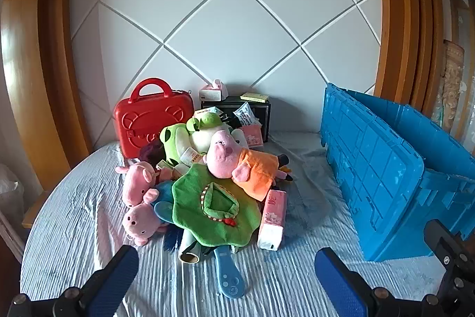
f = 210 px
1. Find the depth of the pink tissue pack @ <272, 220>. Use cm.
44.4
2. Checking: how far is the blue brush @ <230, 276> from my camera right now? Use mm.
400
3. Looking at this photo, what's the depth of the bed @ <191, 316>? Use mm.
349
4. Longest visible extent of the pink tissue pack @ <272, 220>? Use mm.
145
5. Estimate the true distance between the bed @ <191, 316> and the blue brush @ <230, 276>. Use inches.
4.4
